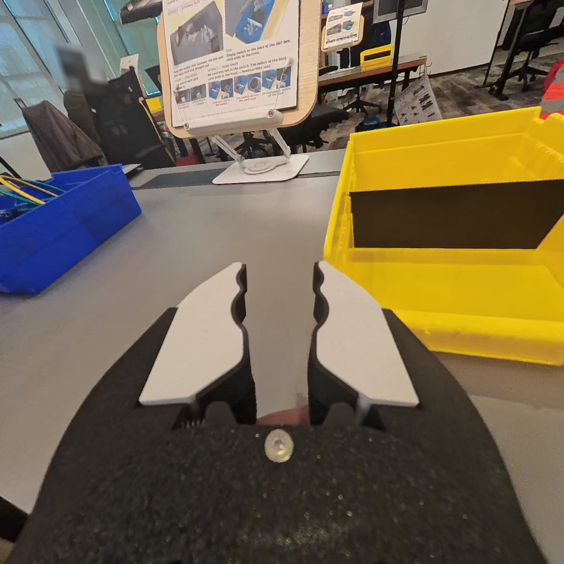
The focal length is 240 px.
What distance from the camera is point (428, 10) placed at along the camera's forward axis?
4406 mm

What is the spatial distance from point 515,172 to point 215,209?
469 mm

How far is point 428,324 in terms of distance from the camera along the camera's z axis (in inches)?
6.19

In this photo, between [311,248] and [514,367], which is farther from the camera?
[311,248]

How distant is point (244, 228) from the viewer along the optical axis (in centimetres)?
41.0

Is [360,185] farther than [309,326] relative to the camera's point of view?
Yes

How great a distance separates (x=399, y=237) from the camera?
277 mm

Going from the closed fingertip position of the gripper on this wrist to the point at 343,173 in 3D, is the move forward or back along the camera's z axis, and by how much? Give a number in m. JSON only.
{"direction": "forward", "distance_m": 0.099}

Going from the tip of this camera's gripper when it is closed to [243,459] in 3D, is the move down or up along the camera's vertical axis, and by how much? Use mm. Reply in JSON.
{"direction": "down", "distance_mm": 45}

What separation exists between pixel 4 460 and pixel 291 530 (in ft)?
0.984

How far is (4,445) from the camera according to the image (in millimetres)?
205

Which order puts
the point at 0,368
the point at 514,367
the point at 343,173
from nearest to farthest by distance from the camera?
the point at 514,367
the point at 343,173
the point at 0,368

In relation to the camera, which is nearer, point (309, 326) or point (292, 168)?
point (309, 326)

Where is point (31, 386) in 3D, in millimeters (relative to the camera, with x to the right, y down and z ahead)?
(-261, 109, 246)

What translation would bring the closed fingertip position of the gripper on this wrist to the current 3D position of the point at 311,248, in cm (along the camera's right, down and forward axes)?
(4.3, -3.8, 19.0)

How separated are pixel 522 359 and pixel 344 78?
2.264m

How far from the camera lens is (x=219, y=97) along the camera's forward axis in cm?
46.4

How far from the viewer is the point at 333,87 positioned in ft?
6.406

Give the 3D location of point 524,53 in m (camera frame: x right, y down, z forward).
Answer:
(3.989, -3.757, 3.892)

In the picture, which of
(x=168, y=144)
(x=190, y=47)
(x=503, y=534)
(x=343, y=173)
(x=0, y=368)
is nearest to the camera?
(x=503, y=534)

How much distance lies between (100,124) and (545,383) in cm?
236.4

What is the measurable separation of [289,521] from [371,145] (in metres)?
0.399

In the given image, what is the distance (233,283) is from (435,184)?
1.224 feet

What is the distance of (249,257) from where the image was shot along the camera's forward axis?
34.4cm

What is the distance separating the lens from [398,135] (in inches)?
12.63

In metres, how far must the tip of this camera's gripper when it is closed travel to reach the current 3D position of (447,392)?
0.100

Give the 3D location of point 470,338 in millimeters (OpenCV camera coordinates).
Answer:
(124, 37, 155)
